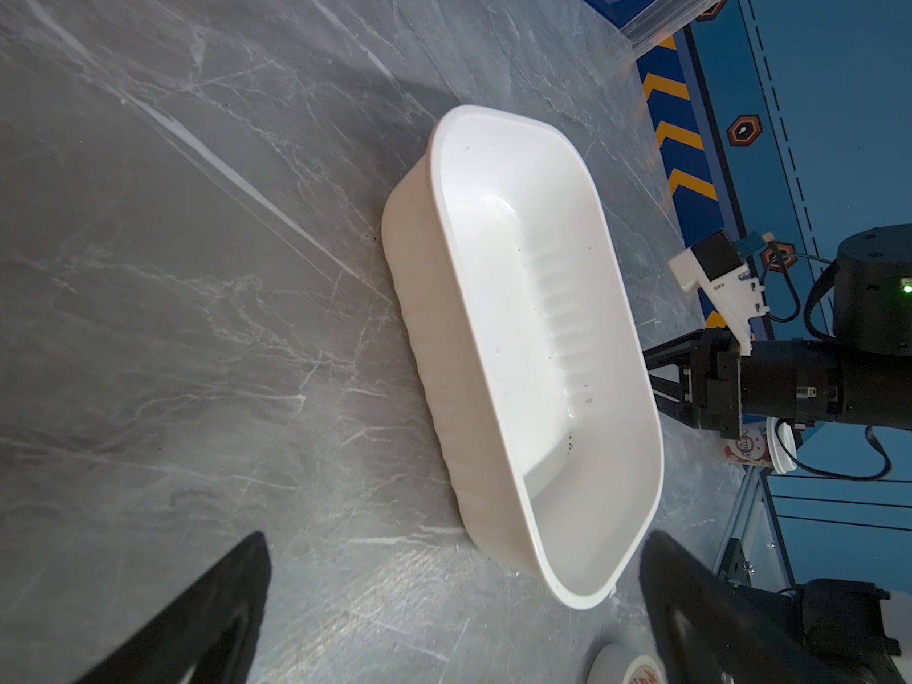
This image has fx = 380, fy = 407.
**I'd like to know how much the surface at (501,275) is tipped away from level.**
1°.

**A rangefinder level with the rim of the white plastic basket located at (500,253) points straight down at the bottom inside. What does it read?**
0.065 metres.

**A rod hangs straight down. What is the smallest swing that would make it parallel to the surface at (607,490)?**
11°.

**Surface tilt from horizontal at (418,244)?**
79°.

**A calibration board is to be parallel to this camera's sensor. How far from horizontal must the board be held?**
43°.

